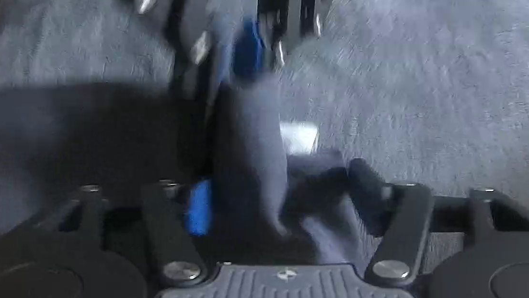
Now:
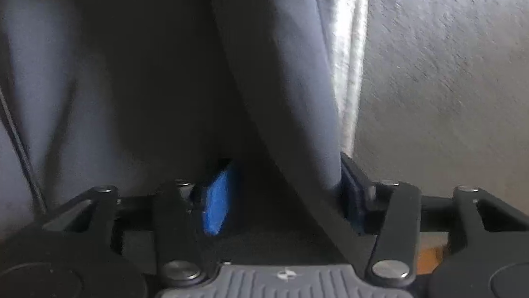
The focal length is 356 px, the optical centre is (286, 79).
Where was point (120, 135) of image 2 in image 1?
out of view
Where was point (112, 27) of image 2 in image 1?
hidden
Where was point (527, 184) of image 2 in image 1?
out of view
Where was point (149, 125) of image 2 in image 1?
out of view
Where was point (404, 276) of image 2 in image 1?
on the gripper
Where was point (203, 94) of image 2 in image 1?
out of view
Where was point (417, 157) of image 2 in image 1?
out of view
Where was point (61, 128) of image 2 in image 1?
out of view
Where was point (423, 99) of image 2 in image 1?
hidden
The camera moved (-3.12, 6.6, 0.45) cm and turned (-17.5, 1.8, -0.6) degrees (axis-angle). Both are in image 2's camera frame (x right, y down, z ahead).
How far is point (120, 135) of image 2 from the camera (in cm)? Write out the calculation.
In image 1: out of view, so can't triangulate
Depth: about 15.5 cm
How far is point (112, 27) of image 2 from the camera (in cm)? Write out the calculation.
In image 1: hidden, so can't triangulate
Depth: about 15.7 cm
